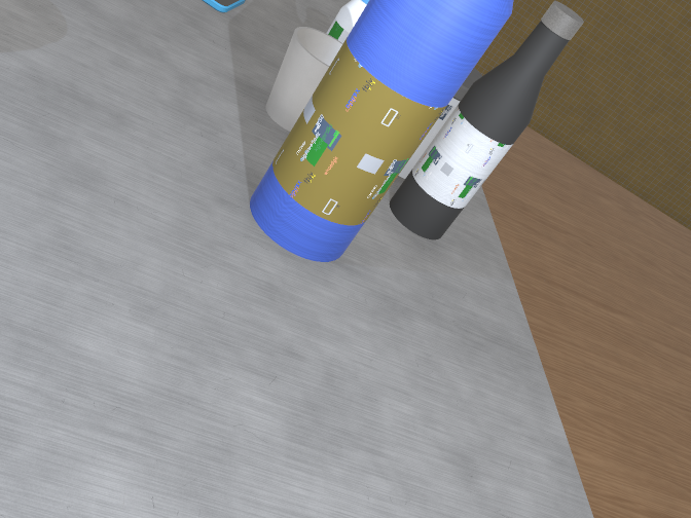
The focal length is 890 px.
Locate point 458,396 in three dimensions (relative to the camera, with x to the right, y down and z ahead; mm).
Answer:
(84, 102, 666)

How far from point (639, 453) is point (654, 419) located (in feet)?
0.65

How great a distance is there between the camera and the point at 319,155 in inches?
25.60

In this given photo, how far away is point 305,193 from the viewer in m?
0.67

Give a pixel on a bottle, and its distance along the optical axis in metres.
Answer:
(481, 130), 0.763 metres

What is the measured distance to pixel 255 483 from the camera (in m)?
0.50

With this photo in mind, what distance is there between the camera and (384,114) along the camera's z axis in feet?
2.04

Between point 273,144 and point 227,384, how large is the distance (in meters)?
0.32

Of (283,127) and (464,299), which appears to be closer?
(464,299)

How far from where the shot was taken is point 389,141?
25.06 inches

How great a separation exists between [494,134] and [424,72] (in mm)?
175

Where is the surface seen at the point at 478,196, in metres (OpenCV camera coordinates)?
(0.143, -0.067, 0.963)

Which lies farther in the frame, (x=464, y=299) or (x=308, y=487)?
(x=464, y=299)

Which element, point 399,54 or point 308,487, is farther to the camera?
point 399,54

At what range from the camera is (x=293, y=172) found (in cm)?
66.6

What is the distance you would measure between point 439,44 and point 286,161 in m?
0.15

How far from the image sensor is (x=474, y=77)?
86.9cm

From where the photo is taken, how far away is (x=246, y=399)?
54.5cm
